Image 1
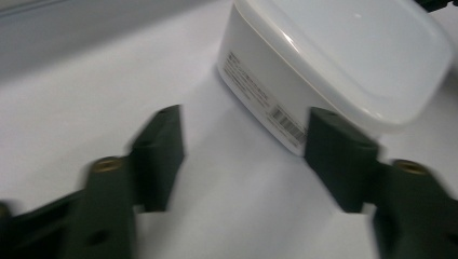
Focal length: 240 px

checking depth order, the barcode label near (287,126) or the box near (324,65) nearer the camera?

box

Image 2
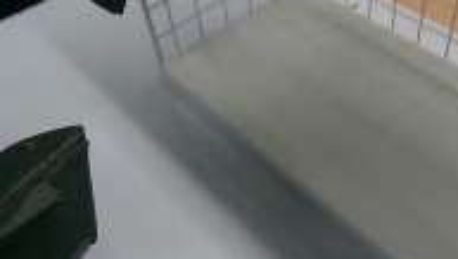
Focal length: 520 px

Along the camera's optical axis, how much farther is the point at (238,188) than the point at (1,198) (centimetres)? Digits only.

26.5

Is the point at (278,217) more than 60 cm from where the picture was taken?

no

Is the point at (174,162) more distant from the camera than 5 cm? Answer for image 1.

yes

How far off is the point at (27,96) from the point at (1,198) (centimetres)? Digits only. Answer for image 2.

37.6

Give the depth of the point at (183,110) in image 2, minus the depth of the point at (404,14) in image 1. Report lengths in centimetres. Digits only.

22.8

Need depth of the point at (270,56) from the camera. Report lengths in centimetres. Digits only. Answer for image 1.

12.0

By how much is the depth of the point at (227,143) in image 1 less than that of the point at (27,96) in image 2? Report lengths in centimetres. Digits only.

27.7

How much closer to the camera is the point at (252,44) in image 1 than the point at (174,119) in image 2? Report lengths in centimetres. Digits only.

25.9

